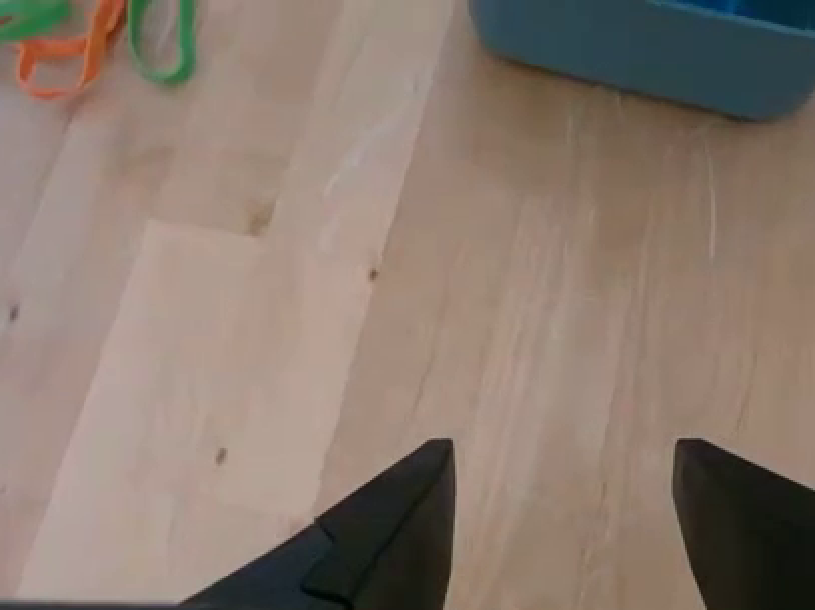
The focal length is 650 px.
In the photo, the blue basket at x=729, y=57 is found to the right of the gripper.
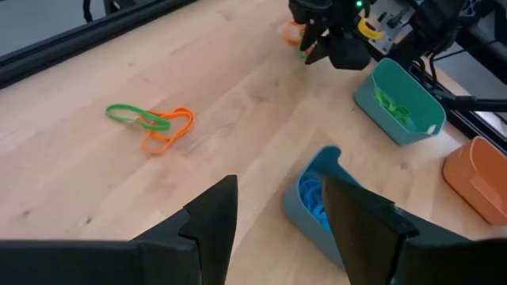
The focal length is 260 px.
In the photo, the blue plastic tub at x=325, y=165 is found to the right of the gripper.
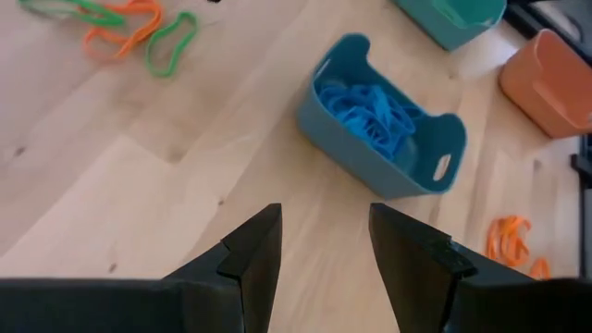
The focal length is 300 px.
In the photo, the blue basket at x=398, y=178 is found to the right of the gripper.
